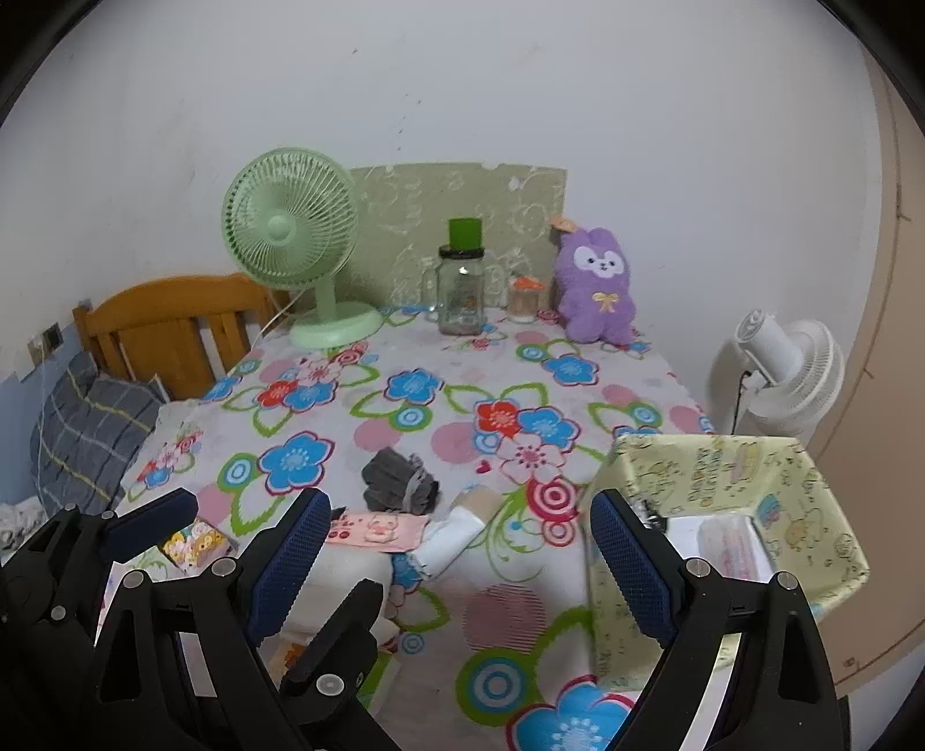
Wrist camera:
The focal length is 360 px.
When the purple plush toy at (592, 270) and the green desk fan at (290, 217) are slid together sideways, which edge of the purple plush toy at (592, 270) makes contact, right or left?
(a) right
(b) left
(b) left

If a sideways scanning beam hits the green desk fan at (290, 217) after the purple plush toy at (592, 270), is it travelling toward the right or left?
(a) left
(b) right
(a) left

